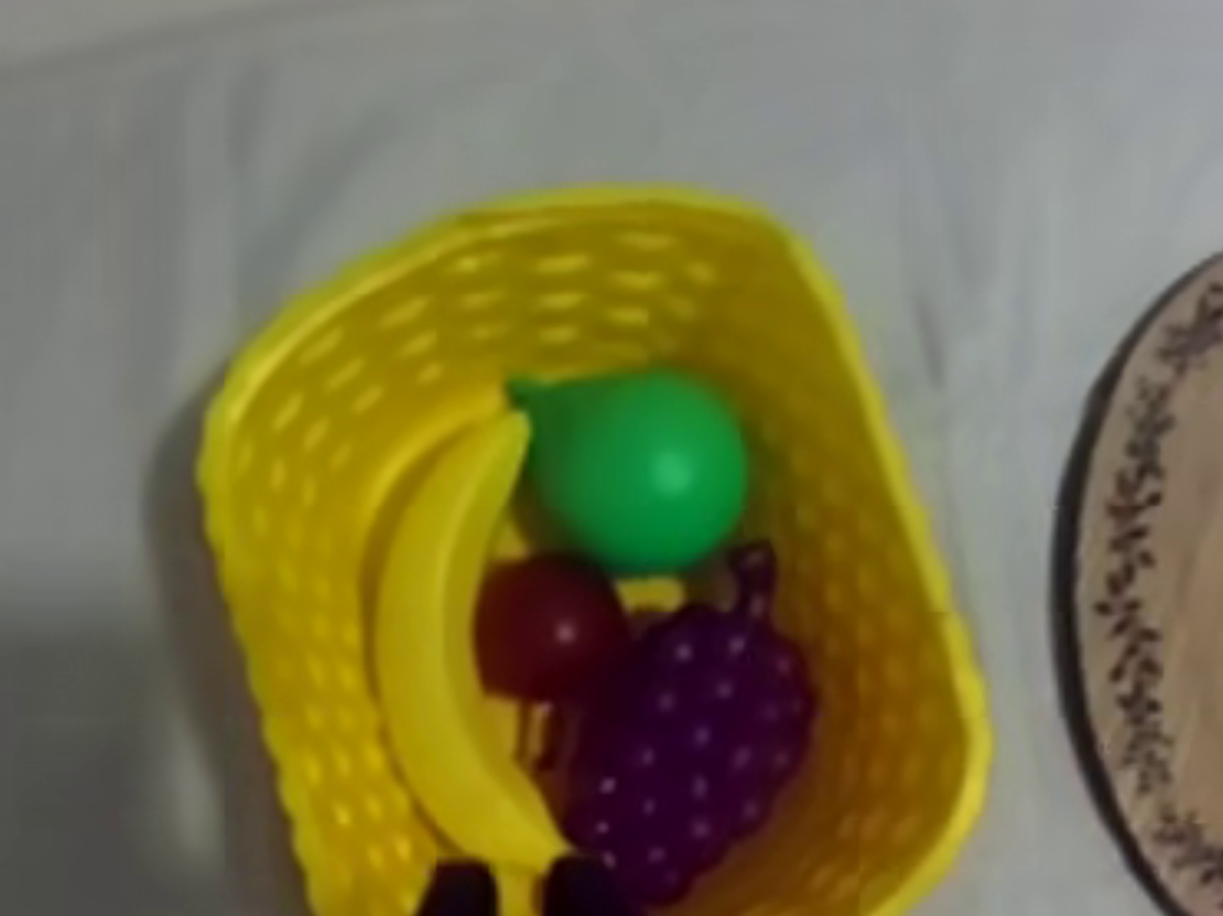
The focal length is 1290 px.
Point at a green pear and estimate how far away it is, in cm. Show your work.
Location: (639, 467)
Edges: (529, 487), (749, 460)
Apparent span = √((749 - 529)² + (487 - 460)²) = 222 px
Physical span ≈ 7.2 cm
Distance = focal length · physical span / apparent span = 1290 · 7.2 / 222 = 41.8 cm
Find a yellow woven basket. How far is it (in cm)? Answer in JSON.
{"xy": [831, 368], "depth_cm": 35.3}
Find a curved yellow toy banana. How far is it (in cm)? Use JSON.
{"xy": [454, 649], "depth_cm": 41.4}
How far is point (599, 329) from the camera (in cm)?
41.1
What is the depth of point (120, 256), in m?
0.478
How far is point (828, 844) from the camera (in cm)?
36.5
